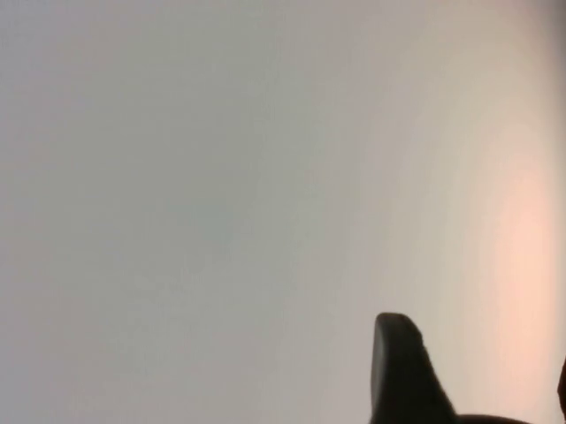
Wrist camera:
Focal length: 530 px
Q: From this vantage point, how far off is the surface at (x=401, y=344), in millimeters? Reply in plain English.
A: The surface at (x=401, y=344) sits 97 millimeters from the camera.
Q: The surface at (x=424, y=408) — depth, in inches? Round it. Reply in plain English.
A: The estimated depth of the surface at (x=424, y=408) from the camera is 3 inches.
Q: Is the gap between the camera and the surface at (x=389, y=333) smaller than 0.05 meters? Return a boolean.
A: False
